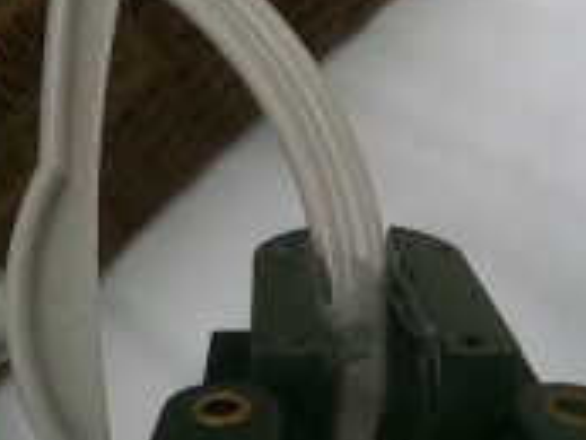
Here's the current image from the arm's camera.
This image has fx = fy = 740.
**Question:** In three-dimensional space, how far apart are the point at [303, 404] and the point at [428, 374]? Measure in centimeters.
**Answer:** 1.4

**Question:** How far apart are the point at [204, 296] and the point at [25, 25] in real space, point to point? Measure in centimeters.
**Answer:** 11.9

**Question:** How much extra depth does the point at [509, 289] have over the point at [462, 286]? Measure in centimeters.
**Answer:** 16.9

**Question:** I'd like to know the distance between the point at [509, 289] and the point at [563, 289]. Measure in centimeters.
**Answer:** 1.8

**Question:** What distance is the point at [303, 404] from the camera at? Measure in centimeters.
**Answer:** 7.6

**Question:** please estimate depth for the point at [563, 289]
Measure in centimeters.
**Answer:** 25.2

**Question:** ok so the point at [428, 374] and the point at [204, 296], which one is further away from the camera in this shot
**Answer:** point at [204, 296]

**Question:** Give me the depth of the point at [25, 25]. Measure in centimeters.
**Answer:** 21.6

